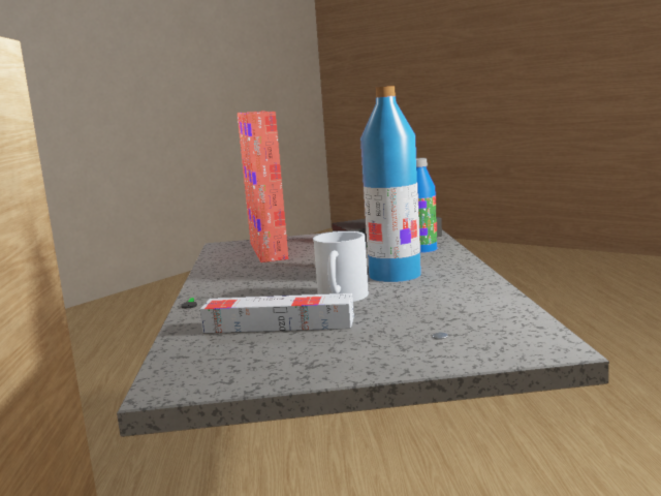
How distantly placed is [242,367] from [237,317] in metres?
0.13

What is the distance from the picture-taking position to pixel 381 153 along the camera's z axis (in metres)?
1.03

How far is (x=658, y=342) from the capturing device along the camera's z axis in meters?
2.60

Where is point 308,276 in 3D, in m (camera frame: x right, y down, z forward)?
(-0.039, 0.049, 1.150)

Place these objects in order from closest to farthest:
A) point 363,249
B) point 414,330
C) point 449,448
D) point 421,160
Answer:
point 414,330
point 363,249
point 421,160
point 449,448

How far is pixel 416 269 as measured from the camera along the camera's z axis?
1088 mm

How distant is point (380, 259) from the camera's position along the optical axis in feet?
3.53

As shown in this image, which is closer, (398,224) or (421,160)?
(398,224)

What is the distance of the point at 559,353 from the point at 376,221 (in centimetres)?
40.5

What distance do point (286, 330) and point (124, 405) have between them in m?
0.25

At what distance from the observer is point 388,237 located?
3.477 ft

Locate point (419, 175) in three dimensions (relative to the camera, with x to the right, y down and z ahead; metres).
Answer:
(0.168, -0.137, 1.236)

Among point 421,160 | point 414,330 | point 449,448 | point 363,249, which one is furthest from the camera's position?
point 449,448

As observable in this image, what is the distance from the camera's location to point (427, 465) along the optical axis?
6.142 feet

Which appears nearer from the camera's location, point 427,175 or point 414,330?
point 414,330

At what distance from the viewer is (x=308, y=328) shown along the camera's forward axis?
0.88 metres

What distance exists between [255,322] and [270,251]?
39.5 centimetres

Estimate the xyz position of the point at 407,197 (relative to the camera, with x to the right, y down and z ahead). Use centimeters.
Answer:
(12.3, -8.0, 105.1)

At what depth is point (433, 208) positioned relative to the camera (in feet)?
4.10

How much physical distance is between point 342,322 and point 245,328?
132mm

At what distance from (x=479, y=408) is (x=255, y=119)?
4.543 feet

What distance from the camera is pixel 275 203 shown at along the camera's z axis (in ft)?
4.12
